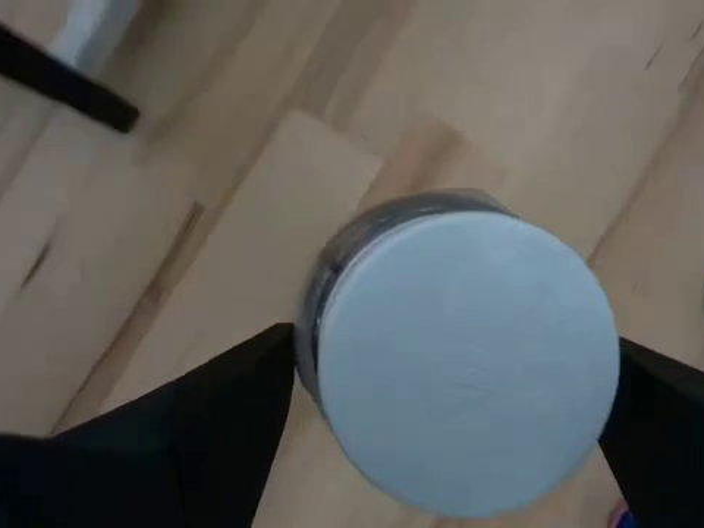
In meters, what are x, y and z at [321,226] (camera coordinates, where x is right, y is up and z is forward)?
(-0.011, 0.015, 0.189)

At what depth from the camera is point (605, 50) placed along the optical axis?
18.7 cm

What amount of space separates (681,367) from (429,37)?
15.6cm

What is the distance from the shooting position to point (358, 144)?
0.188 m

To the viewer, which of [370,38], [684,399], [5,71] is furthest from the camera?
[370,38]

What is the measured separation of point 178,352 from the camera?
190mm

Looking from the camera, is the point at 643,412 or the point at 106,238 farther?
the point at 106,238

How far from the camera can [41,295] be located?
18.9 centimetres

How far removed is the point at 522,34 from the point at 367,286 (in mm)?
165

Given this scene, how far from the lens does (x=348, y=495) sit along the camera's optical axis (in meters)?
0.193

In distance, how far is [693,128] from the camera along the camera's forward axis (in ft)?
0.617

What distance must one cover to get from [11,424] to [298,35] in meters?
0.183

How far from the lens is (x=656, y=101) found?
188 mm

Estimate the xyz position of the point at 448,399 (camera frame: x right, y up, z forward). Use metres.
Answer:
(0.015, -0.021, 0.073)

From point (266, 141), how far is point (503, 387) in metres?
0.145

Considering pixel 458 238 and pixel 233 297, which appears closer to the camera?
pixel 458 238

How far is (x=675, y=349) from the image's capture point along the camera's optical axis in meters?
0.192

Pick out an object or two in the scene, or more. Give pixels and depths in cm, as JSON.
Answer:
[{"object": "round white cap", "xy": [468, 360], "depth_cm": 7.2}]
